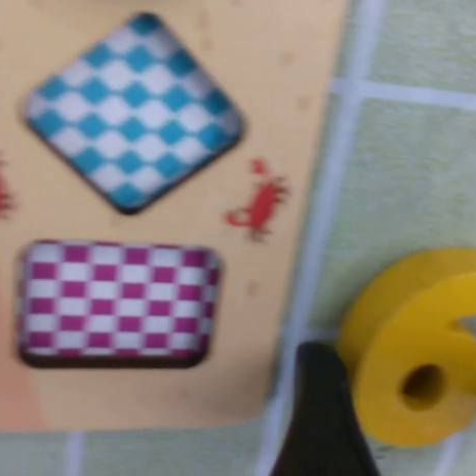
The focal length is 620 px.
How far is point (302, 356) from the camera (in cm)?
10.9
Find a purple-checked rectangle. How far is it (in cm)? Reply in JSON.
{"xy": [118, 303], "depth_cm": 11.3}
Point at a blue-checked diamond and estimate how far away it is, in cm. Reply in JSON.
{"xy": [133, 109], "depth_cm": 10.0}
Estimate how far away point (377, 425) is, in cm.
11.9
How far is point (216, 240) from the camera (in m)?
0.107
